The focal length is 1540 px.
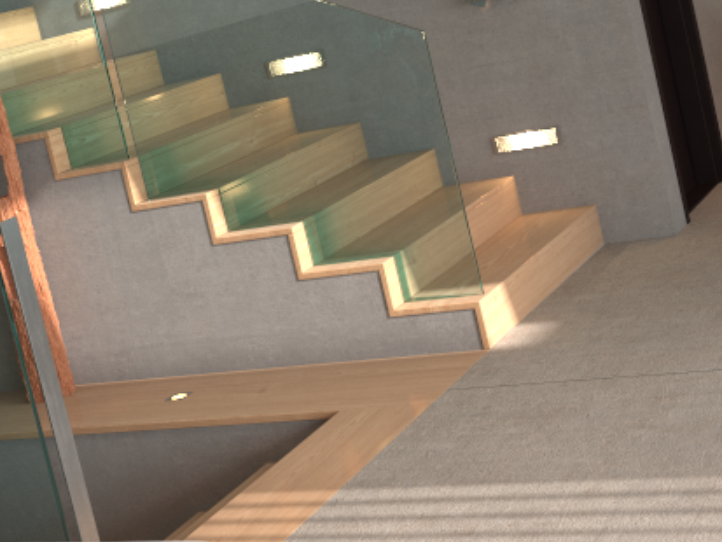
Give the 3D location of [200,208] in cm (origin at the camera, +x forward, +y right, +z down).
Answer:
(576, -60, -23)

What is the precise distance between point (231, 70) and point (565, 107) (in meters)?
1.61

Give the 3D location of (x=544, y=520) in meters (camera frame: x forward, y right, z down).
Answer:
(3.83, 0.43, 0.59)

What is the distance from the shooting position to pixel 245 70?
562 cm

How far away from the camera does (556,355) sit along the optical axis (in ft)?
17.0

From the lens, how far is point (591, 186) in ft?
21.7

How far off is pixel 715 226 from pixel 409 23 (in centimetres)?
152

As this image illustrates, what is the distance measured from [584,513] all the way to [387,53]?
2.08 metres

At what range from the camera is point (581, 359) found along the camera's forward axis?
5.08 m

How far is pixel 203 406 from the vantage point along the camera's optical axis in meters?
5.49

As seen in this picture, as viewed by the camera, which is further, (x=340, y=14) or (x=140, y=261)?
(x=140, y=261)

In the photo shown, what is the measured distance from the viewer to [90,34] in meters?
5.85

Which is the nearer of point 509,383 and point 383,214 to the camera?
point 509,383

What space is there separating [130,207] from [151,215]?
97 mm

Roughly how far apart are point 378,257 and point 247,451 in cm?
86

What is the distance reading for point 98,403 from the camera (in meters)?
5.86

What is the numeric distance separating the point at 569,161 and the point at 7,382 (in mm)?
3472

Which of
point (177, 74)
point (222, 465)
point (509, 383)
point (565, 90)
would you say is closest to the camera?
point (509, 383)

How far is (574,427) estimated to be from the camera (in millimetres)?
4449

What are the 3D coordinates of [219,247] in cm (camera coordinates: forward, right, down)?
(577, -53, -9)

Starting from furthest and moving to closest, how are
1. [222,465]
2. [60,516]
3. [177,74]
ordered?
[177,74] > [222,465] > [60,516]

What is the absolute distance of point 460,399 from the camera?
4.93 meters

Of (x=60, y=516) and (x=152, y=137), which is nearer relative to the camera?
(x=60, y=516)
